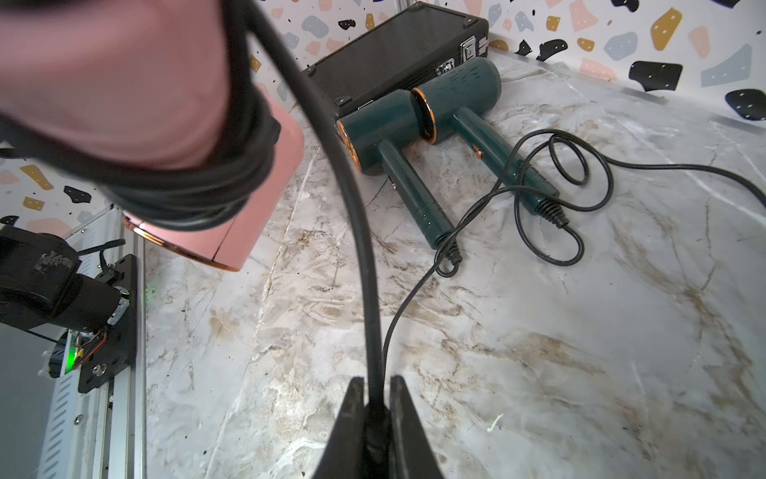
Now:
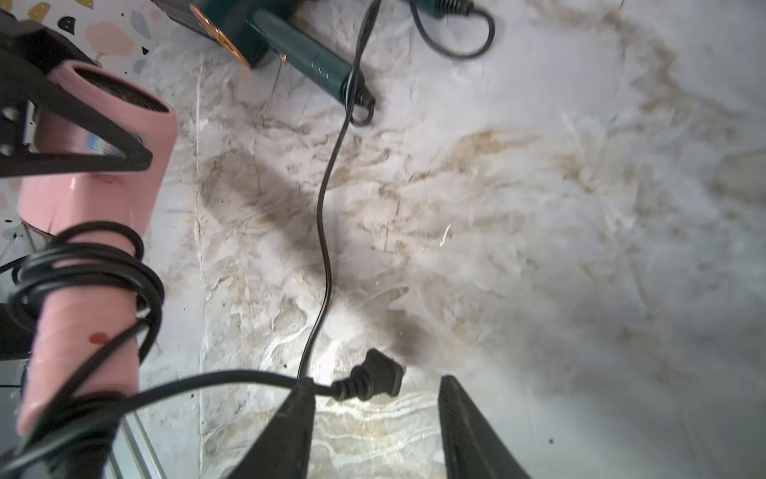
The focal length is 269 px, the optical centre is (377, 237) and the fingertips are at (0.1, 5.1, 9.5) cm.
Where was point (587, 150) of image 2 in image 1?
[651, 412]
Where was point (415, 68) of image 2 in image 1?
[502, 245]
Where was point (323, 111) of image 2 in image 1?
[411, 241]
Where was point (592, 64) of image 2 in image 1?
[667, 328]
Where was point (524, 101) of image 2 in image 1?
[597, 329]
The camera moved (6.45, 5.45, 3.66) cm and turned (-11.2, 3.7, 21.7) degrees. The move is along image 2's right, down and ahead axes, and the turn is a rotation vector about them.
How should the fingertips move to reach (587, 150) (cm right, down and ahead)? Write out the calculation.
Match in image 1: (651, 412)
Lens distortion: small, but non-square pixels can throw off triangulation
Depth ≈ 18.4 cm
Right of the camera ≈ 14.4 cm
Down from the camera ≈ -5.6 cm
From the fingertips = (right, down, depth) - fingertips = (14.4, -5.6, 18.4) - (0.1, 5.1, 9.5) = (14.3, -10.7, 8.9) cm
Would closing now pinch that exact spot? no
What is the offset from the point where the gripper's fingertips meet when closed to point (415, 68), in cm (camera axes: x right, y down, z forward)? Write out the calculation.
Match in image 1: (502, 245)
Lens distortion: small, but non-square pixels can throw off triangulation
Depth ≈ 25.5 cm
Right of the camera ≈ 3.6 cm
Down from the camera ≈ -15.0 cm
From the fingertips = (right, down, depth) - fingertips = (3.6, -15.0, 25.5) - (0.1, 5.1, 9.5) = (3.5, -20.1, 16.0) cm
Would closing now pinch that exact spot? no
